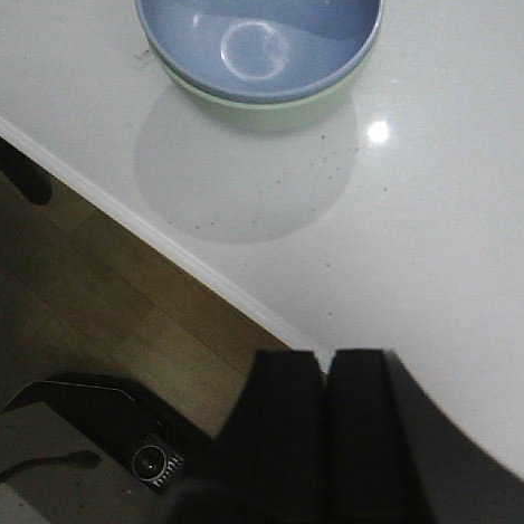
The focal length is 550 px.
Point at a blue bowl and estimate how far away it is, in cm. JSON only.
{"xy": [259, 46], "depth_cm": 35.9}
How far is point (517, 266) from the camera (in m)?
0.328
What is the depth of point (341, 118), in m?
0.363
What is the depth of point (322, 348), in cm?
30.7
